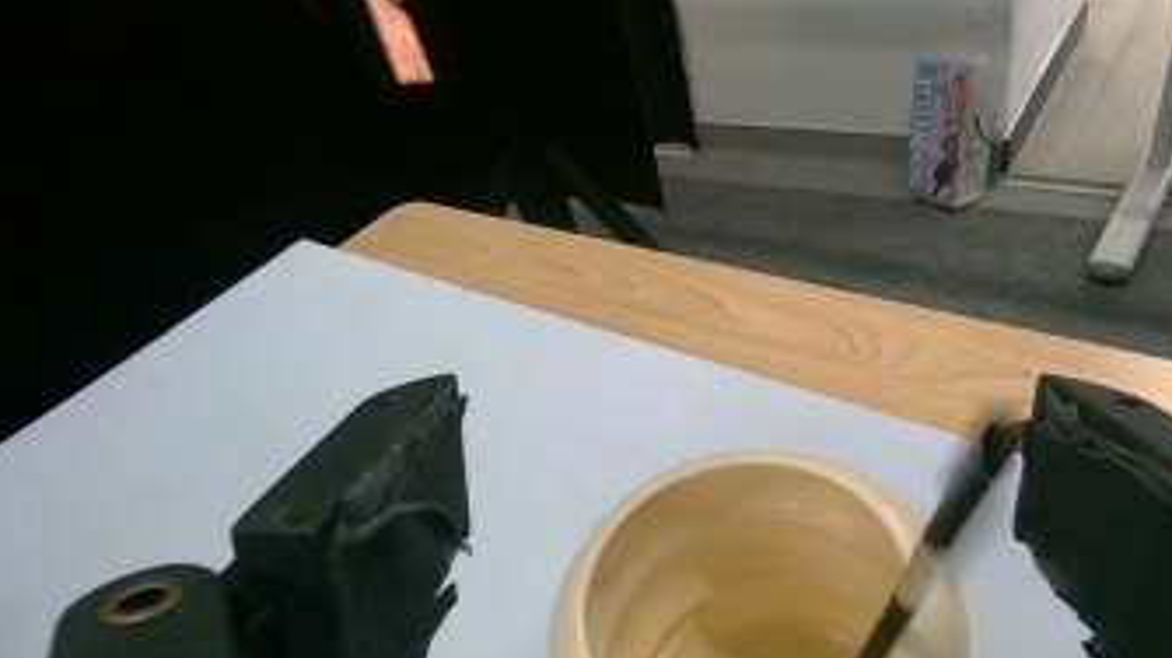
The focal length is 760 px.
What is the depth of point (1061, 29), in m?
1.667
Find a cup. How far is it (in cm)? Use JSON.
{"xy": [729, 575], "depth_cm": 24.2}
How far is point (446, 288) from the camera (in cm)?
49.8
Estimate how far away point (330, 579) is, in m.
0.066
